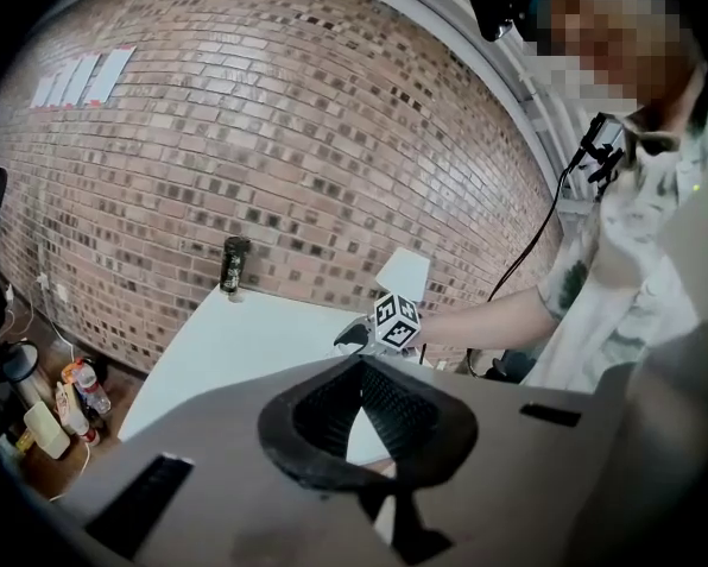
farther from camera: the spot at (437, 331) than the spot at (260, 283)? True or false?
false

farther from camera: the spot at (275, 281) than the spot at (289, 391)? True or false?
true

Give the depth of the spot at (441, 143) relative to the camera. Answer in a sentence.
Seen from the camera, the spot at (441, 143) lies at a depth of 68.2 cm.

